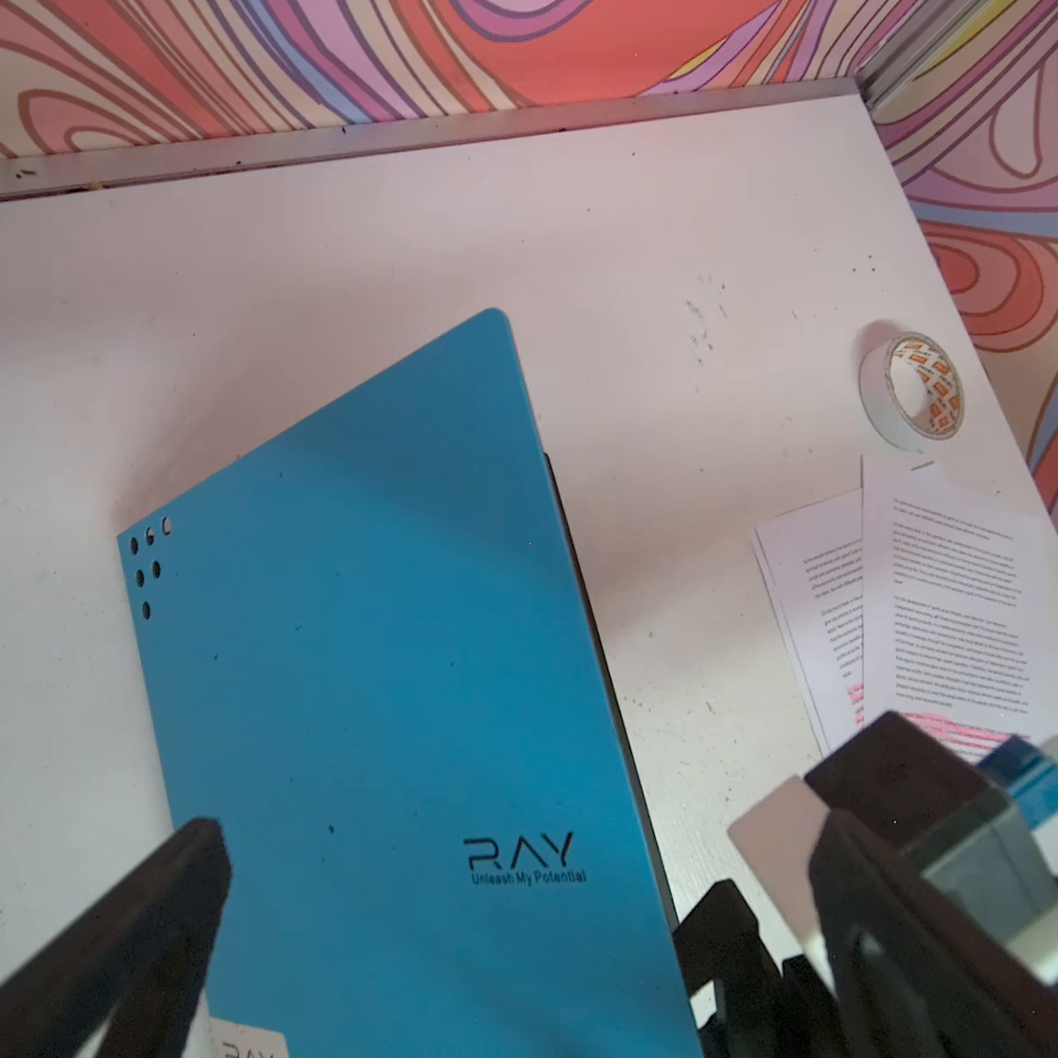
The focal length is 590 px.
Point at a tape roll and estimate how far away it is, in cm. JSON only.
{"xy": [912, 383], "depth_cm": 49.9}
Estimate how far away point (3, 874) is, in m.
0.27
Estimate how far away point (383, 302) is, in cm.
38.0
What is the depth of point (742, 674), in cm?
41.3
